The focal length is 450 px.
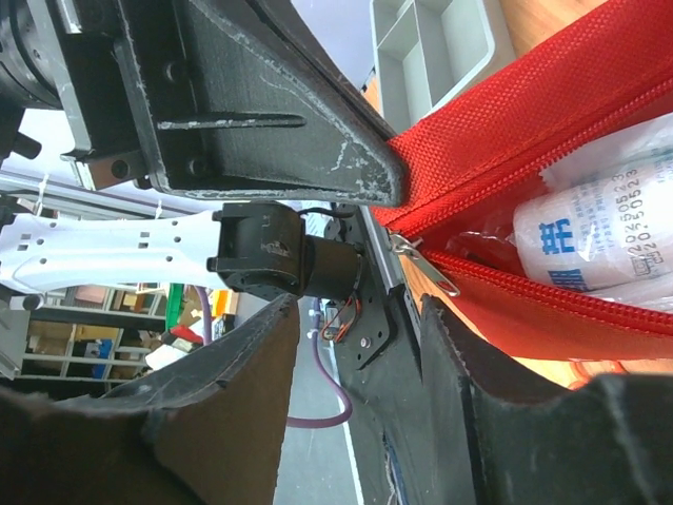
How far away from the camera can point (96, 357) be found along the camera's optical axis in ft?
15.196

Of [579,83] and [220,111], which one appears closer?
[579,83]

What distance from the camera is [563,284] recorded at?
0.425 feet

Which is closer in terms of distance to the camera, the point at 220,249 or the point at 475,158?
the point at 475,158

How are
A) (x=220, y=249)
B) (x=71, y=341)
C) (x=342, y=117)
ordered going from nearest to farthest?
(x=342, y=117)
(x=220, y=249)
(x=71, y=341)

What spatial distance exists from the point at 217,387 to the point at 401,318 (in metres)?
0.342

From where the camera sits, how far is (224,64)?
0.140 metres

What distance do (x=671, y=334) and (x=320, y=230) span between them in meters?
0.497

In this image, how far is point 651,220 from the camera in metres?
0.114

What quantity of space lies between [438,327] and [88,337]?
16.849ft

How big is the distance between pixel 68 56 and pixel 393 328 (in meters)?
0.329

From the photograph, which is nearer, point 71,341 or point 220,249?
point 220,249

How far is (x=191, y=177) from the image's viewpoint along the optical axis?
0.521 ft

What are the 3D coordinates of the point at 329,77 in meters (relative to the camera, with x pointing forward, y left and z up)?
(0.134, 0.002, 0.052)

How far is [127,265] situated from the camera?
1.351 ft

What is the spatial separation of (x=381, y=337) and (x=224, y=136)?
11.88 inches

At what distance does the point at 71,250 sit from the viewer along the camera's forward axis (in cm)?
41.3

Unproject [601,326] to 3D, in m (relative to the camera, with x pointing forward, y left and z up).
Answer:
(0.109, -0.067, -0.019)

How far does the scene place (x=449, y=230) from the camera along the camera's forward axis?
0.448ft

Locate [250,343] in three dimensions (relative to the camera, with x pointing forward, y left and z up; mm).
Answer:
(102, 19, -20)

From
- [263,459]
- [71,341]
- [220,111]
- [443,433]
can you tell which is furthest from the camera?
[71,341]

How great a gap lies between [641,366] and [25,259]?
470 mm

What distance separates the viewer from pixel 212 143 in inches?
6.19
